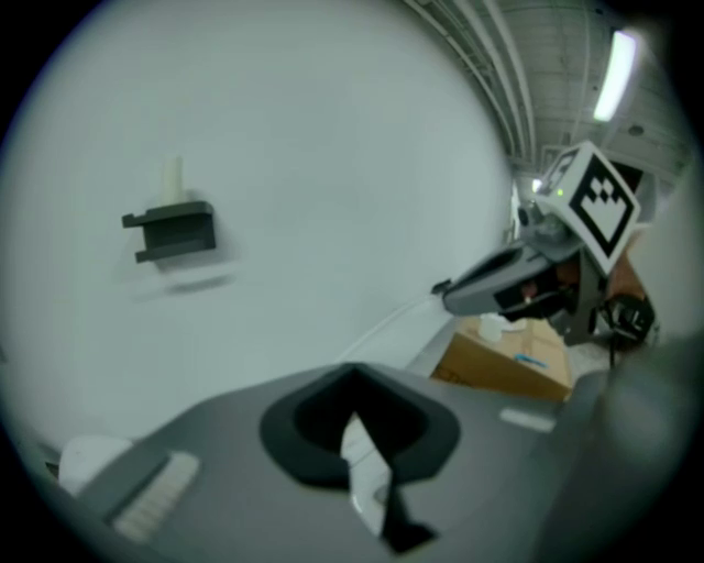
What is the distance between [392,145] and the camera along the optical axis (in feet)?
1.628

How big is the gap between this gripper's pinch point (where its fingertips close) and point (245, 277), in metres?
0.382

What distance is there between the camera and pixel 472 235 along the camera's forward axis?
3.914 ft

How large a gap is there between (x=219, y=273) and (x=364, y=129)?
59.5cm

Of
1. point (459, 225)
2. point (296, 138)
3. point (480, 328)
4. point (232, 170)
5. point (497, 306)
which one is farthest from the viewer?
point (459, 225)

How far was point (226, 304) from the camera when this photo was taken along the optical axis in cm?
35.3

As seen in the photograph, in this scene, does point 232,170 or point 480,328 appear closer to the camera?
point 232,170

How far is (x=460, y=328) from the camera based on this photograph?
639mm

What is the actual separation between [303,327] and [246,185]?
42.2 centimetres

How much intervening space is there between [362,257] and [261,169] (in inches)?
15.63

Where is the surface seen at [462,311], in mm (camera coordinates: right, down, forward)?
(101, 26, 136)

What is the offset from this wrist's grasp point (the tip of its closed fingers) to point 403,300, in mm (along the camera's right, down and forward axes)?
(238, 33, 688)

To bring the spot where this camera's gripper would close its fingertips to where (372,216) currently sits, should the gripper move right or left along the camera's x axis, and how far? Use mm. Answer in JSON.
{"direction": "right", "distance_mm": 57}

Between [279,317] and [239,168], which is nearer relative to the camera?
[239,168]

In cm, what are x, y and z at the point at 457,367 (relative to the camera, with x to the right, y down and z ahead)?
(45.5, 37.2, 61.2)

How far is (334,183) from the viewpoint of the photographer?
0.429 meters

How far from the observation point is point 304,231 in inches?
16.68

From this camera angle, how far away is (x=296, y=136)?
0.326m

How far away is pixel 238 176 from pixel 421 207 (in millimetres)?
703

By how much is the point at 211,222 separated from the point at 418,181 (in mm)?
755

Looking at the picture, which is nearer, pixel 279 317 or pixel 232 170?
pixel 232 170

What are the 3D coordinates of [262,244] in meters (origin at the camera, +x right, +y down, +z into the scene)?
(-0.223, -0.095, 0.371)

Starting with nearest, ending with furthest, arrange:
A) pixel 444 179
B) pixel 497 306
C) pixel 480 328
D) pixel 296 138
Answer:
pixel 497 306 → pixel 296 138 → pixel 480 328 → pixel 444 179

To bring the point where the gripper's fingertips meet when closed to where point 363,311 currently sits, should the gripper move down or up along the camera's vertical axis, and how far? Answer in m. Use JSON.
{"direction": "down", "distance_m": 0.060}

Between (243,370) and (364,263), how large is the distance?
53.0 cm

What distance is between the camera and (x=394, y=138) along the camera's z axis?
0.491 m

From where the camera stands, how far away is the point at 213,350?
0.354 metres
